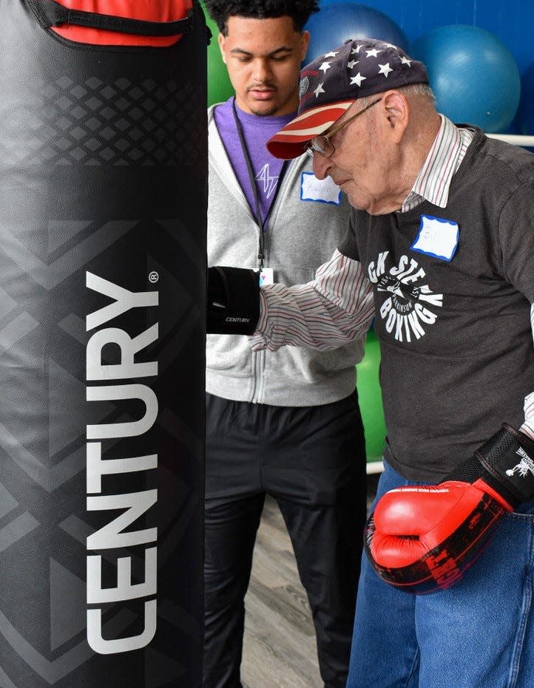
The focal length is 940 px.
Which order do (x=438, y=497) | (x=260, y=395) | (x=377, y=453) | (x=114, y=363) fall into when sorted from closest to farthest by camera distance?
(x=114, y=363) → (x=438, y=497) → (x=260, y=395) → (x=377, y=453)

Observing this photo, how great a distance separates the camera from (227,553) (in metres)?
2.02

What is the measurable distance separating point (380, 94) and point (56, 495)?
0.76 m

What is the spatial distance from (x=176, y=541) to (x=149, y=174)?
1.34 feet

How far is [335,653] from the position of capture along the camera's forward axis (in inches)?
80.9

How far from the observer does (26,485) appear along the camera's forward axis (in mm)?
1010

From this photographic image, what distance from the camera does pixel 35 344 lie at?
985 millimetres

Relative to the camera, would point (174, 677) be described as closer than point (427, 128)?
Yes

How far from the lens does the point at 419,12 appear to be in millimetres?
4774

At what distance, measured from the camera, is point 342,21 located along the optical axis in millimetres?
3797

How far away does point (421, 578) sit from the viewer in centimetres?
133

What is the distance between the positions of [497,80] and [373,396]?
59.3 inches

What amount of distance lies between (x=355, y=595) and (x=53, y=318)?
4.25ft

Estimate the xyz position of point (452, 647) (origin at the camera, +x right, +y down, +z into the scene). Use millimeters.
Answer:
(274, 449, 1394)

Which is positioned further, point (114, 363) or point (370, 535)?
point (370, 535)

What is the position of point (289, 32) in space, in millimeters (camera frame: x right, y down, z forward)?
(47, -649, 1975)

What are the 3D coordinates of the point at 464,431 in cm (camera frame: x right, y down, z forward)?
(30, 13, 143)

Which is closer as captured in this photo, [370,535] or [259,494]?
[370,535]

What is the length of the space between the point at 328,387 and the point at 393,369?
0.47m

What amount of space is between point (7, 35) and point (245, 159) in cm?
109

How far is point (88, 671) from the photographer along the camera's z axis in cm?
103

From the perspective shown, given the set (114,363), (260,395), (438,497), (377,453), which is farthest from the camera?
(377,453)

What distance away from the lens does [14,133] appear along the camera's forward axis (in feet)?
3.17
